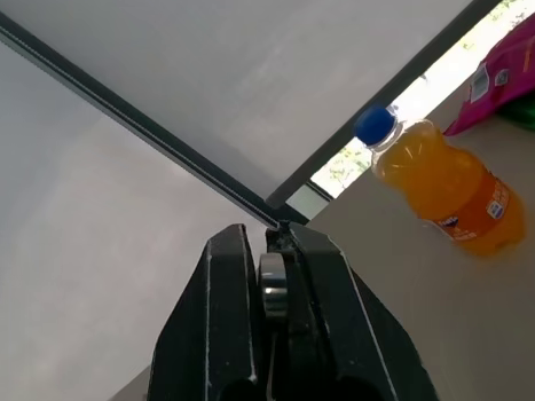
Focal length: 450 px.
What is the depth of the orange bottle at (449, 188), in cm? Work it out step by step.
Real size ~ 15.7 cm
Opposite edges: (365, 112), (509, 243)
Size in pixels = sqrt((509 - 365)**2 + (243 - 112)**2) = 195 px
Distance from the camera = focal length * real size / size in pixels = 450 * 15.7 / 195 = 36.2 cm
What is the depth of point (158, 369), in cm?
6.2
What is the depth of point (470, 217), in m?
0.345
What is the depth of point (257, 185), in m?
0.857
